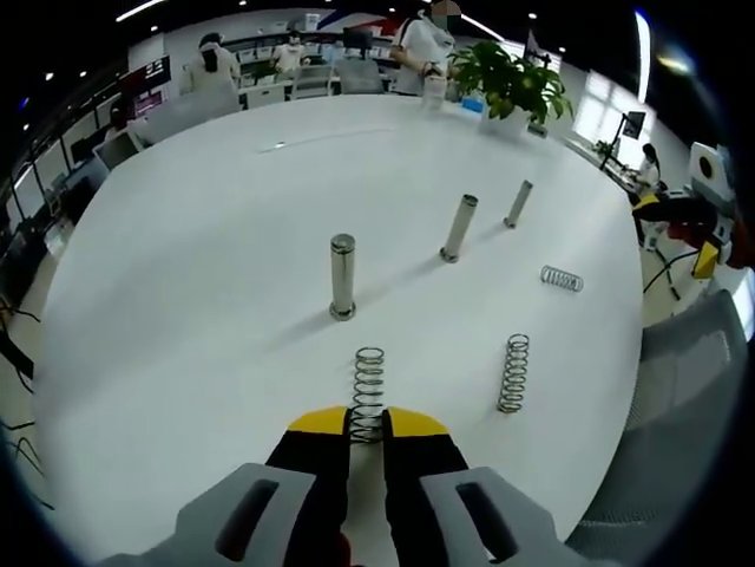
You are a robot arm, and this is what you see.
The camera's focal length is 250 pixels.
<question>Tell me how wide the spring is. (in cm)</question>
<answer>1.6cm</answer>
